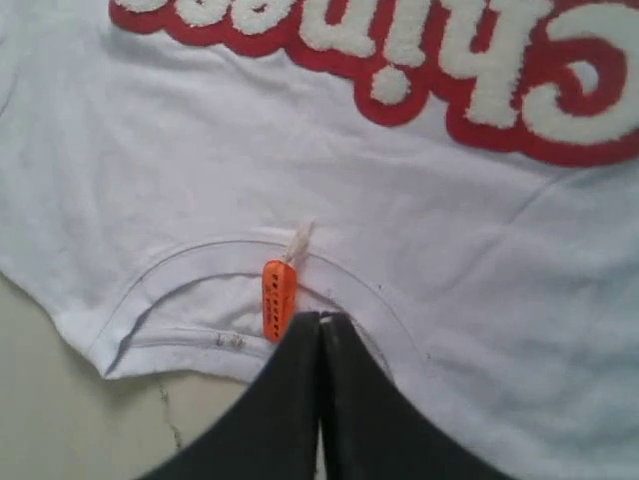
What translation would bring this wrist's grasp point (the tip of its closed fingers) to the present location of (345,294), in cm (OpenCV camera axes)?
(1.3, 0.9, 14.0)

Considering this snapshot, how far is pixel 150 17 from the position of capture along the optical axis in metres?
0.29

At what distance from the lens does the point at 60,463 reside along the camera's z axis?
311 millimetres

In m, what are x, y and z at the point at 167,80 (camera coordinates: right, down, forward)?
(-0.088, -0.080, 0.289)

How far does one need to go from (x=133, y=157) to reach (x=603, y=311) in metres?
0.27

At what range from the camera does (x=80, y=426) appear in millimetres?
307

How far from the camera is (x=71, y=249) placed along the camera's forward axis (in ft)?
1.01

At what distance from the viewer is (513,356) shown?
0.24 m

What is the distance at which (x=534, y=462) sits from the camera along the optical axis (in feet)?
0.78

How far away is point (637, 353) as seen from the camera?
22.7 centimetres

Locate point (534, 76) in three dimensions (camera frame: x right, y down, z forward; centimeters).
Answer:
(10.4, -6.8, 23.7)

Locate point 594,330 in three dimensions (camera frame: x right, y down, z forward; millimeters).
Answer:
(129, 52, 231)

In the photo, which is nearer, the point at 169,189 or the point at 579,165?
the point at 579,165

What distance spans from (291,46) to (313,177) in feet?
0.24

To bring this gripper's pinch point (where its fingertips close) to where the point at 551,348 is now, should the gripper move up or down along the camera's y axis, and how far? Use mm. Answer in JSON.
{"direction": "down", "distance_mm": 30}

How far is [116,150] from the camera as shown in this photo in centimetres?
30.1

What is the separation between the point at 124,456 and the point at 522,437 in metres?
0.23

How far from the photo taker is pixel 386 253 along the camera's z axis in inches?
10.05

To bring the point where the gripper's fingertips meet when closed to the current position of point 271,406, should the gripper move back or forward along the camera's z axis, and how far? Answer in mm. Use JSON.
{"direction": "back", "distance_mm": 43}

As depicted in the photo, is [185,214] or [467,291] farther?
[185,214]

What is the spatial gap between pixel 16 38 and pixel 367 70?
0.769 feet

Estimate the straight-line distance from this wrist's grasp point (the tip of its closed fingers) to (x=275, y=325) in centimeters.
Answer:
14.3

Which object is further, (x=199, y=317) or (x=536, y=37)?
(x=199, y=317)

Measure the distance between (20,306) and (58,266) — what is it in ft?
0.13

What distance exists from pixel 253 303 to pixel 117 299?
0.09m
